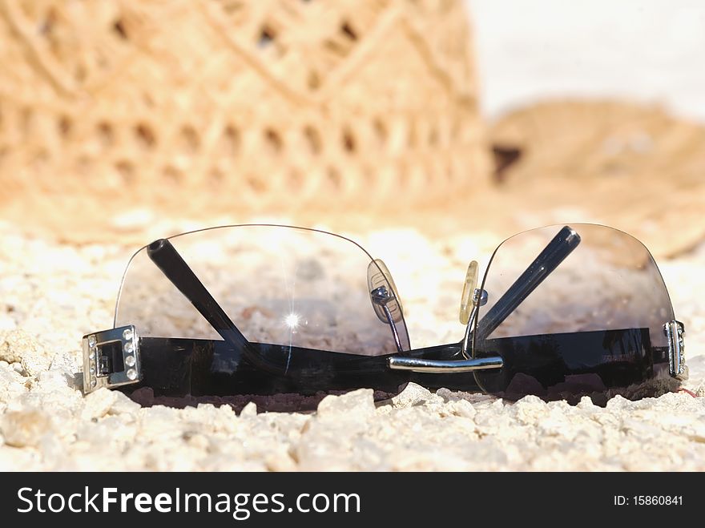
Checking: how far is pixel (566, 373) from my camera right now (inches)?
11.0 inches
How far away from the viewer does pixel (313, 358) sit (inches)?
10.8 inches
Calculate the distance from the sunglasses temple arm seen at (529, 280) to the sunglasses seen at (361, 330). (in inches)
1.7 inches
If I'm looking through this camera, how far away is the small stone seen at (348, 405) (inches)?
10.0 inches
